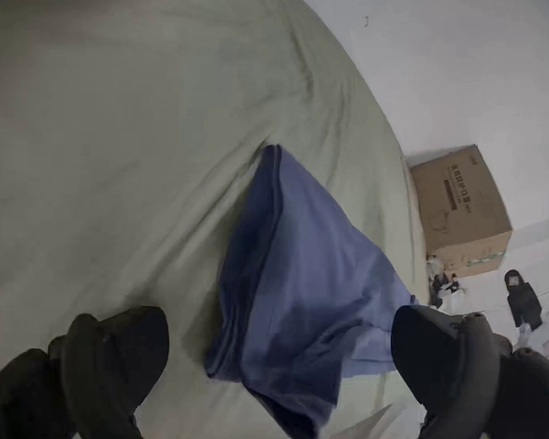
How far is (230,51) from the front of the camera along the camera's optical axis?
181 mm

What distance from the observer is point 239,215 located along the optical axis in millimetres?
147

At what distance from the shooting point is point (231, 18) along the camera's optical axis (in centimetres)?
19.7

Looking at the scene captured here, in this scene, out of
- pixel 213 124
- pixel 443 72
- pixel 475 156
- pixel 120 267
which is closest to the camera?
pixel 120 267

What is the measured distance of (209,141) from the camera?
141mm

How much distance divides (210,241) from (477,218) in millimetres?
1239

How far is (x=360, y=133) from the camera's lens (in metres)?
0.437

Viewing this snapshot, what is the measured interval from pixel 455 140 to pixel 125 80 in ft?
4.900

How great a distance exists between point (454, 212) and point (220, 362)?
4.150 feet

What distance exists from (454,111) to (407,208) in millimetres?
723

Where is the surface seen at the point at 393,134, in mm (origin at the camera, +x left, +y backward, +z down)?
(-626, -1011, -439)

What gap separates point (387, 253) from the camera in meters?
0.380

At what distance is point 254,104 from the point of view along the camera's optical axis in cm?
18.7

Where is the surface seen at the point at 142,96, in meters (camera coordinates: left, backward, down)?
(0.082, -0.109, -0.074)

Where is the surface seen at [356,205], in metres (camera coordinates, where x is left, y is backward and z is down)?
(-0.119, -0.308, -0.019)

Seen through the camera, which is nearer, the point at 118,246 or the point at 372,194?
the point at 118,246

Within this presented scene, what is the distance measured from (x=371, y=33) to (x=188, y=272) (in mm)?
1087

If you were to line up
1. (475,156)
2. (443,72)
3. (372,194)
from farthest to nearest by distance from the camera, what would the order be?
(475,156) → (443,72) → (372,194)

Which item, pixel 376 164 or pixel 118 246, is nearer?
pixel 118 246

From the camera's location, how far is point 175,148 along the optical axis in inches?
4.76

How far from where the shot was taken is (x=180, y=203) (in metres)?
0.117

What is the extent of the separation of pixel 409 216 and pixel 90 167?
2.732ft

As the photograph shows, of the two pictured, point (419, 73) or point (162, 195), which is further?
point (419, 73)
